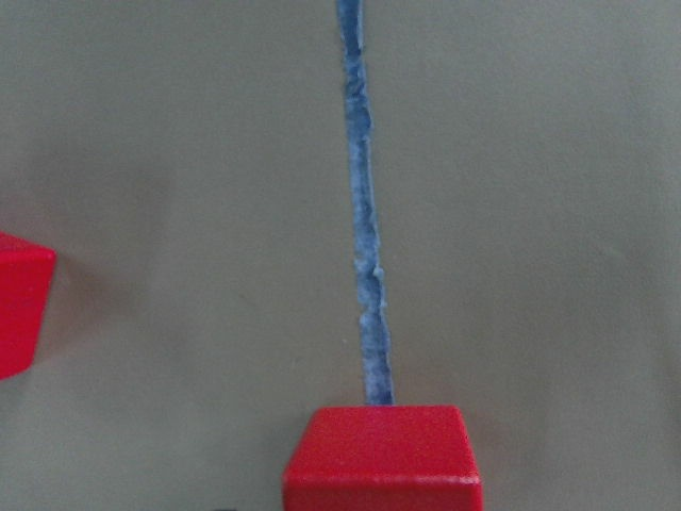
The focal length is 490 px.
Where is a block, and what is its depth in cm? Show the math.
Location: (363, 458)
Edges: (292, 458), (474, 458)
Size in the image = 474 − 292 = 182 px
True size ≈ 4.8 cm
Distance from the camera = focal length × true size / size in the image = 490 × 4.8 / 182 = 12.9 cm
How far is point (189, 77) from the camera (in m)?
0.17
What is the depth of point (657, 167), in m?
0.16
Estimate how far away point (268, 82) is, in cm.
17.1
